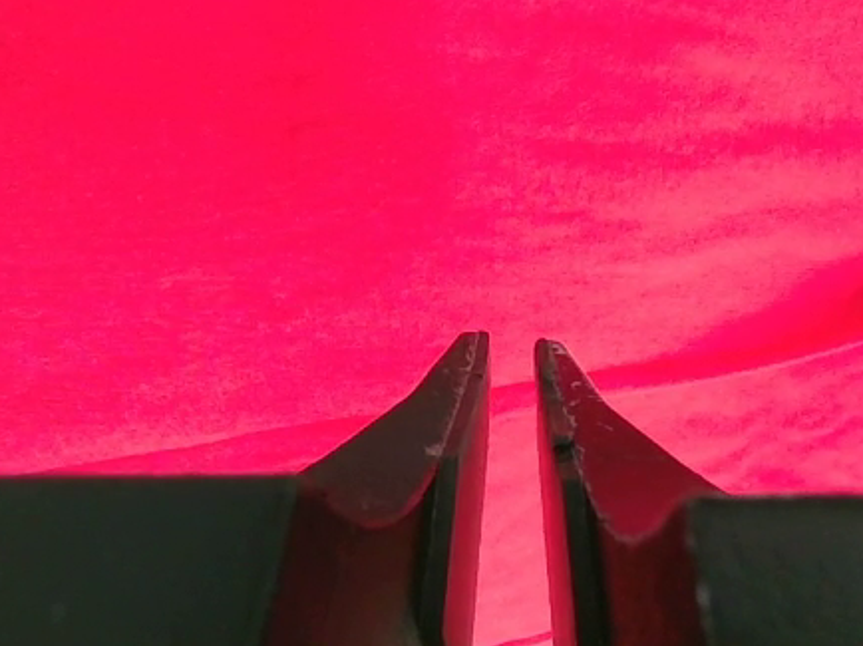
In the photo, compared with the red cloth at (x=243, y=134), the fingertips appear lower.
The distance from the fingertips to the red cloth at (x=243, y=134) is 0.075 metres.
